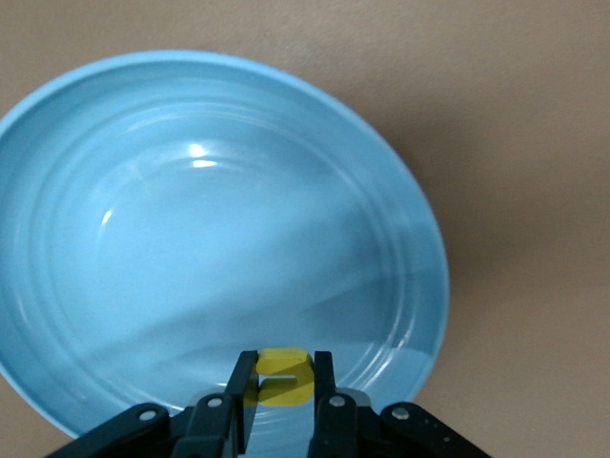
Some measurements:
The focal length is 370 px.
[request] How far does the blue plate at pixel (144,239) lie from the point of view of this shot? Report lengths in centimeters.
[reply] 16.2 cm
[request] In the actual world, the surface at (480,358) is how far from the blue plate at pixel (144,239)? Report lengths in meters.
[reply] 0.173 m
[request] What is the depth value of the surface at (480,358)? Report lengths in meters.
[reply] 0.187 m
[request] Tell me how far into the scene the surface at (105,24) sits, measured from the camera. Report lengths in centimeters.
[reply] 13.7 cm
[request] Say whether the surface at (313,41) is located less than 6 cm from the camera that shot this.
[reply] no
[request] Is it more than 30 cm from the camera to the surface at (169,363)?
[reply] no
